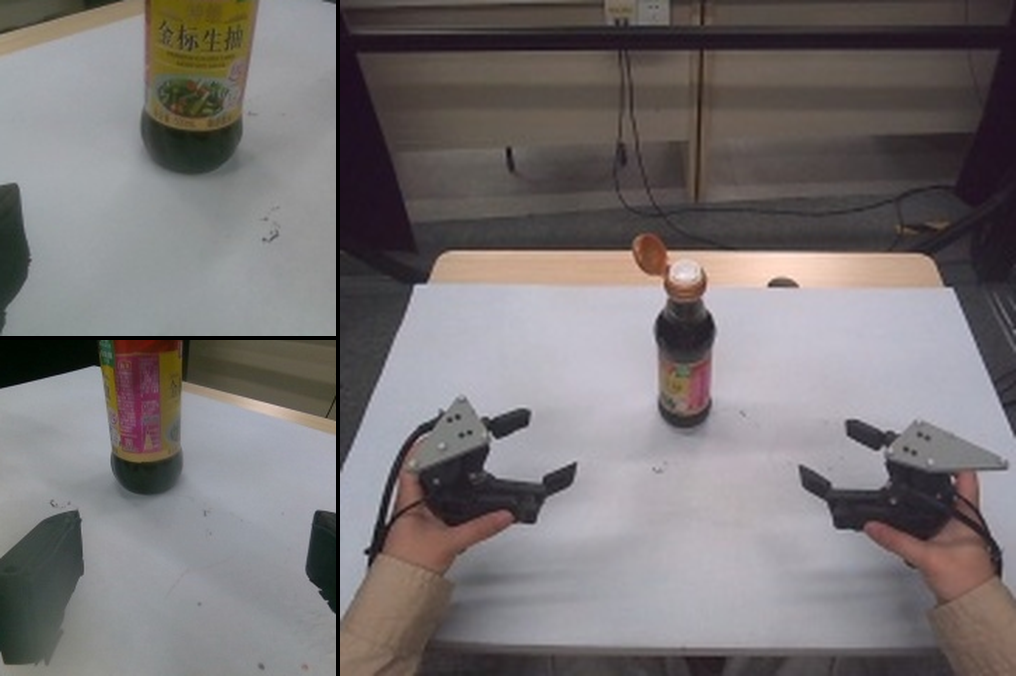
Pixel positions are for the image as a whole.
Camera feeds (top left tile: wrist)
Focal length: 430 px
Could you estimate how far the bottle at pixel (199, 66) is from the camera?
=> 0.226 metres
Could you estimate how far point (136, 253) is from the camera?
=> 0.222 metres
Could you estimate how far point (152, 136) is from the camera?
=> 0.263 metres
